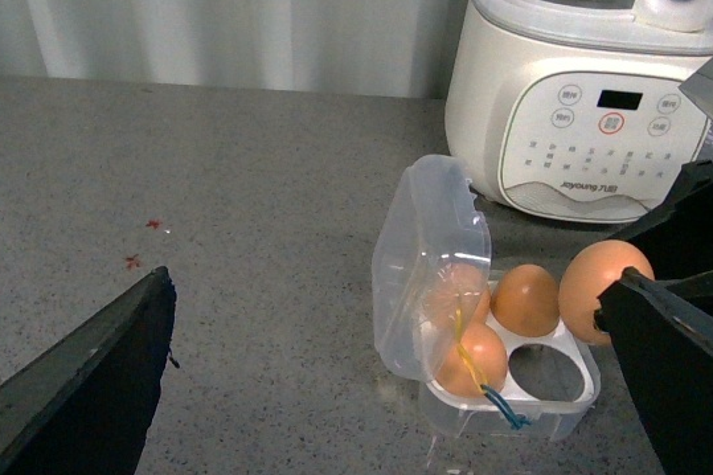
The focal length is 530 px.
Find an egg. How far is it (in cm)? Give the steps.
Position in the image: (525, 312)
Endpoints: (525, 265), (525, 336)
Size in pixels = 336 − 265 = 71 px
Real size ≈ 4.4 cm
Distance from the camera = focal length × real size / size in pixels = 530 × 4.4 / 71 = 32.8 cm
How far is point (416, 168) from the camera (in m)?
0.279
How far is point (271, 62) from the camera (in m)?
0.670
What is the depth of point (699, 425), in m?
0.078
